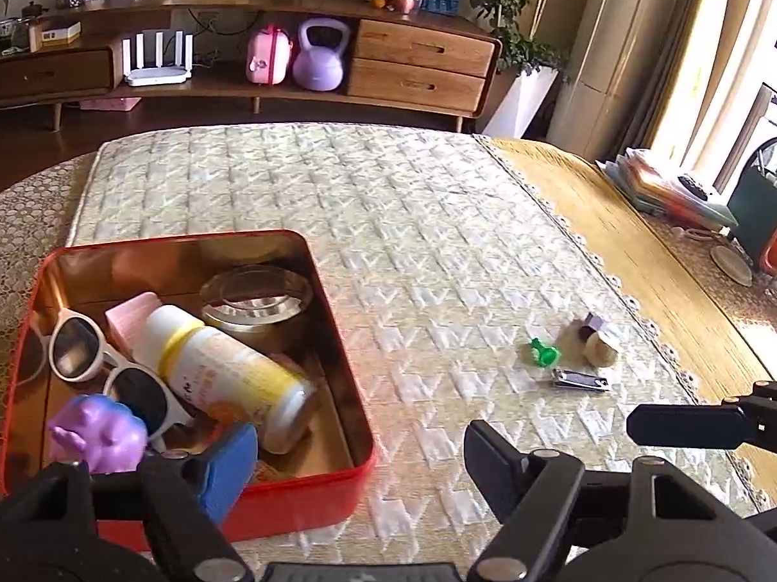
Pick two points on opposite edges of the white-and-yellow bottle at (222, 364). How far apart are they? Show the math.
Real size ~ 4.4 cm
Edge pixels: (197, 408), (237, 340)
Size in pixels = sqrt((237 - 197)**2 + (408 - 340)**2) = 79 px
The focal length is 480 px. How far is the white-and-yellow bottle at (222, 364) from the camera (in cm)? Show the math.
Depth = focal length * real size / size in pixels = 480 * 4.4 / 79 = 26.7 cm
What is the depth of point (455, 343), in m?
0.36
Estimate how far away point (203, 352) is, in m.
0.25
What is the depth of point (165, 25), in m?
1.41
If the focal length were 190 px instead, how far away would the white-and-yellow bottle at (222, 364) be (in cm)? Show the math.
Depth = focal length * real size / size in pixels = 190 * 4.4 / 79 = 10.6 cm
